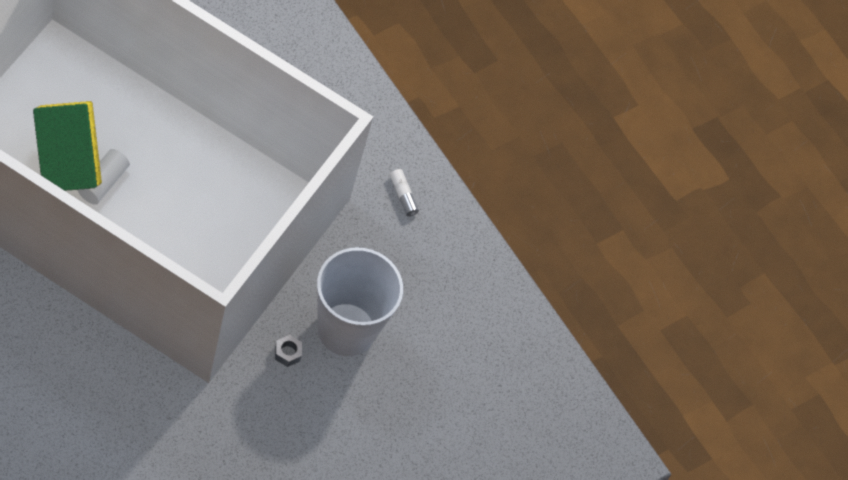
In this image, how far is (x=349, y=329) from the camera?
8.563 ft

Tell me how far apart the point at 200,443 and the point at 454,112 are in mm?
1389

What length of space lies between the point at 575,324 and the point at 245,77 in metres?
1.207

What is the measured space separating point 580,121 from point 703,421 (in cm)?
50.2

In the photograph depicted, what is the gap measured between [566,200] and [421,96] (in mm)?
265

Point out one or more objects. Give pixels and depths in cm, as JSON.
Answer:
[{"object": "battery", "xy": [404, 192], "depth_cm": 276.9}, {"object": "cylinder", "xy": [109, 175], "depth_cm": 270.7}]

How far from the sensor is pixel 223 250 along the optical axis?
2.715 m

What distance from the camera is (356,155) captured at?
266.0 centimetres

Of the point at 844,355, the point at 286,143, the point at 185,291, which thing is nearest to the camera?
the point at 185,291

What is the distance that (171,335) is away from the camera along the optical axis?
8.566 feet

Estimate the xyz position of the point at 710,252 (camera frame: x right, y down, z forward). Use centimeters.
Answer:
(41.6, 1.8, 387.9)

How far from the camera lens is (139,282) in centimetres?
256.2

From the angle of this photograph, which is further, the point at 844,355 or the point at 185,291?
the point at 844,355

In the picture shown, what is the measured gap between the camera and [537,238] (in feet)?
12.609

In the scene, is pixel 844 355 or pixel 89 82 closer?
pixel 89 82

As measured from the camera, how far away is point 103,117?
9.074ft

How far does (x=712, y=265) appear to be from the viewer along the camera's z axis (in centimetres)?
387.0

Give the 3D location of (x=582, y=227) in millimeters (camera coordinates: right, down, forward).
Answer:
(229, -18, 3864)
